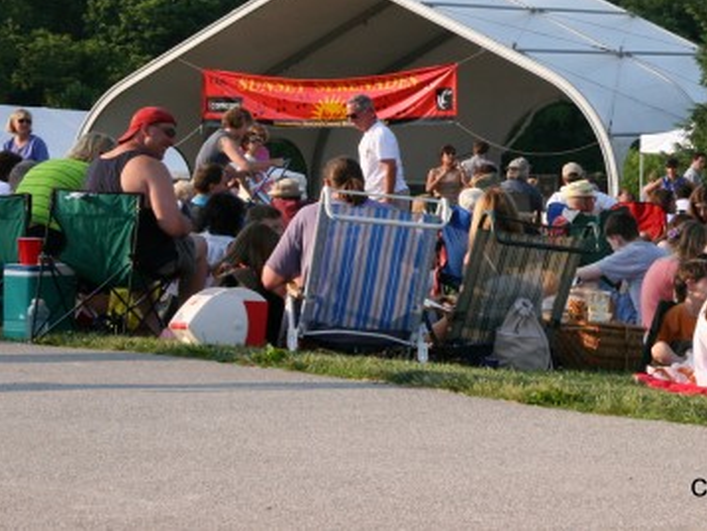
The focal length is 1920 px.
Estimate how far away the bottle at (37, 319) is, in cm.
1128.9
